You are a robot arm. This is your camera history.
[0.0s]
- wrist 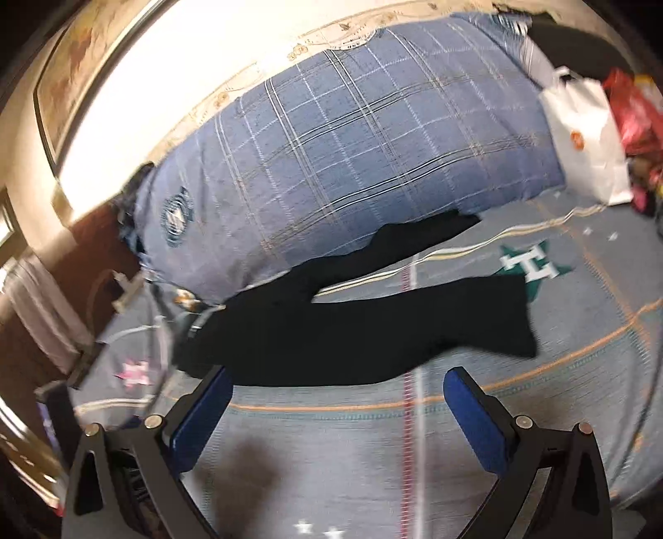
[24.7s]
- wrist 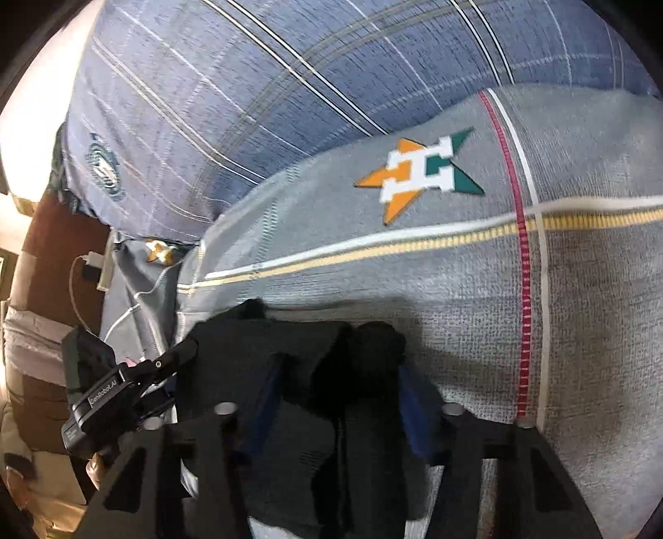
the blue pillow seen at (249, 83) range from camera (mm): 180
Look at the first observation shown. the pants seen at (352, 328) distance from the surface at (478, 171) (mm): 380
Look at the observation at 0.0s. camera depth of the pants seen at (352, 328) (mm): 287
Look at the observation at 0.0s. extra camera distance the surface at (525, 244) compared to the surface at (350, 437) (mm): 57
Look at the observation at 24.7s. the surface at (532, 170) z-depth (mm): 106
